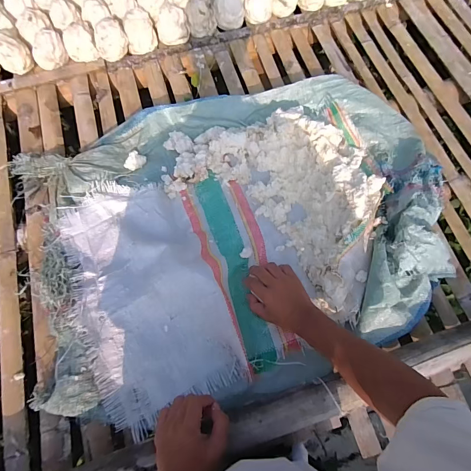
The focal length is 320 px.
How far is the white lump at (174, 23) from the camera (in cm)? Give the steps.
Endpoints: (167, 1), (167, 45)
Real size ≈ 12.5 cm
Size in the image = 45 − 1 = 44 px
Distance from the camera = focal length × real size ÷ size in the image = 320 × 12.5 ÷ 44 = 90.9 cm
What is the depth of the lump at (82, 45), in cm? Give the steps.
Endpoints: (72, 22), (87, 62)
Real size ≈ 11.2 cm
Size in the image = √((87 − 72)² + (62 − 22)²) = 43 px
Distance from the camera = focal length × real size ÷ size in the image = 320 × 11.2 ÷ 43 = 83.3 cm
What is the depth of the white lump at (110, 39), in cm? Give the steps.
Endpoints: (101, 20), (119, 59)
Real size ≈ 11.7 cm
Size in the image = √((119 − 101)² + (59 − 20)²) = 43 px
Distance from the camera = focal length × real size ÷ size in the image = 320 × 11.7 ÷ 43 = 87.1 cm
